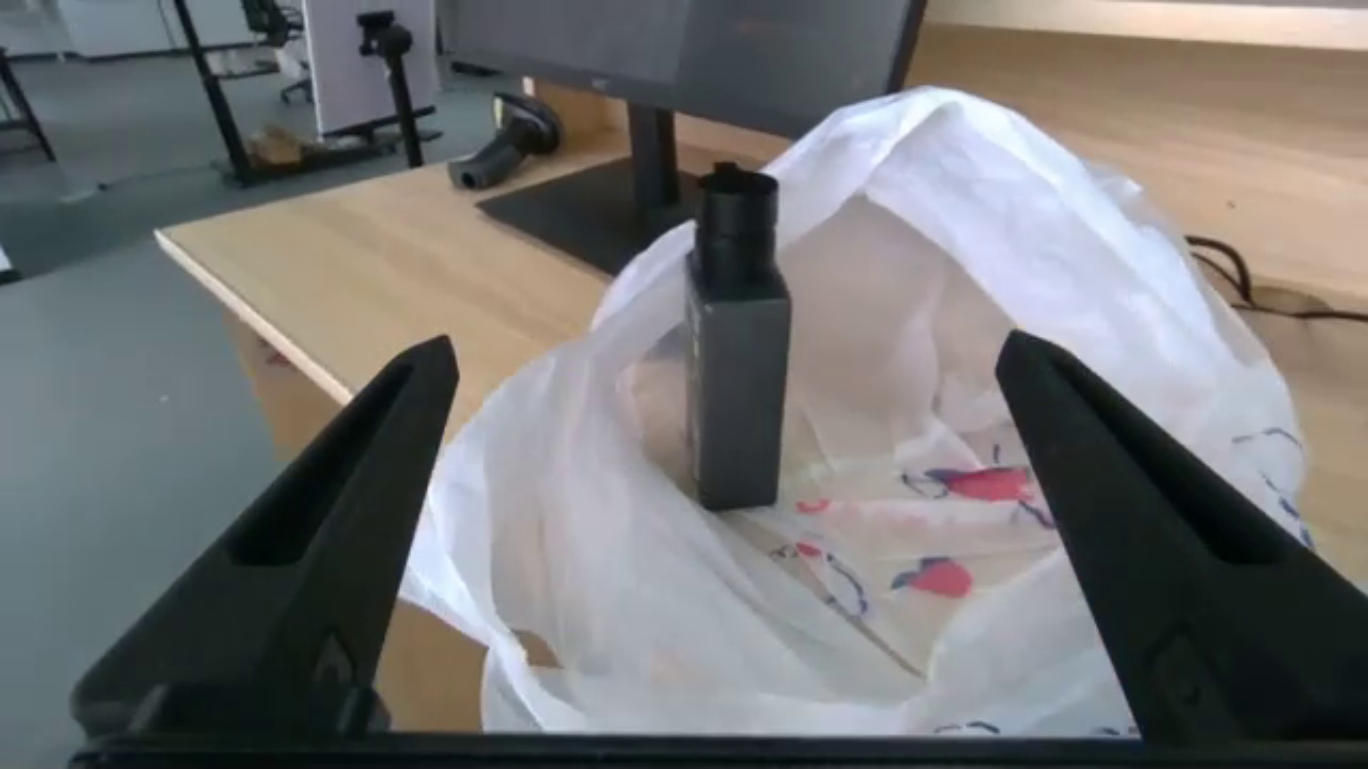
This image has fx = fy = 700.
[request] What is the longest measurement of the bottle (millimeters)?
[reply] 141
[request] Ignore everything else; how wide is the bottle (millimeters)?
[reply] 36
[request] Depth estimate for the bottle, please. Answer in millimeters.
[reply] 266
